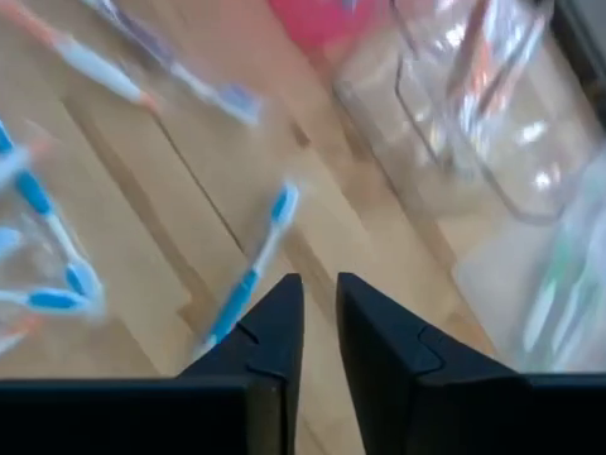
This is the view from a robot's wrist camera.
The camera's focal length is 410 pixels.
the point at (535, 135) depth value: 373 millimeters.
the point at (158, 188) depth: 268 millimeters.
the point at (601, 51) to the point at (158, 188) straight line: 411 millimeters.
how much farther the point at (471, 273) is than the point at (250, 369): 279 millimeters.
